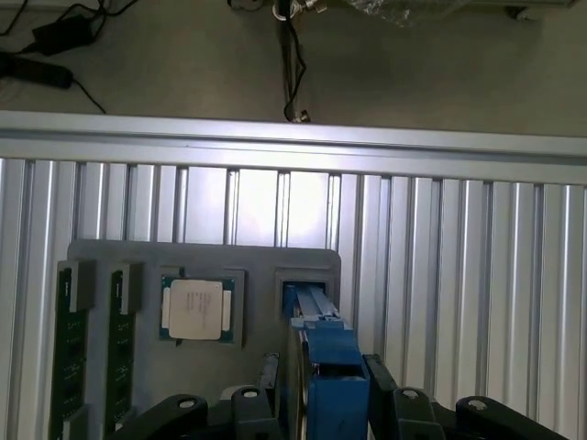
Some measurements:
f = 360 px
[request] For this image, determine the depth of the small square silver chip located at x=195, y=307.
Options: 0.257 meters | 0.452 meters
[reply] 0.257 meters
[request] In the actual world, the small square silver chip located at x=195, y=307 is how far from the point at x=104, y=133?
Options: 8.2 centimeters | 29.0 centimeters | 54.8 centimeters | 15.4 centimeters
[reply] 15.4 centimeters
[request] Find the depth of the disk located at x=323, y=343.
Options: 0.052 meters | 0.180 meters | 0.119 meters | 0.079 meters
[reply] 0.119 meters
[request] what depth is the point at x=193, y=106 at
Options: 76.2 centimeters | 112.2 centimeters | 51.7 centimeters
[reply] 112.2 centimeters
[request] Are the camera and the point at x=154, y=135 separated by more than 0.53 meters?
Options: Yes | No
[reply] No
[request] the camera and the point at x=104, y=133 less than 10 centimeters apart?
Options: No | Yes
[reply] No
